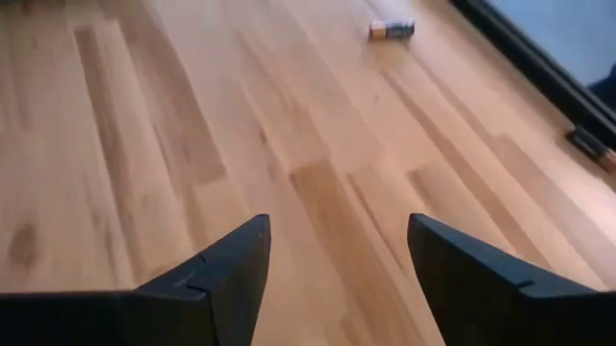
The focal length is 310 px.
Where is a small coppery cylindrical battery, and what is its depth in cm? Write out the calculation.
Pixel: (386, 29)
Opposite edges: (368, 30), (413, 28)
Size in the image = sqrt((413 - 368)^2 + (30 - 28)^2) = 45 px
True size ≈ 5.0 cm
Depth = focal length * true size / size in the image = 310 * 5.0 / 45 = 34.4 cm
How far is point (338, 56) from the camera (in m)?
0.326
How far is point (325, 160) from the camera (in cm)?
26.9
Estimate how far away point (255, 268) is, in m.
0.085
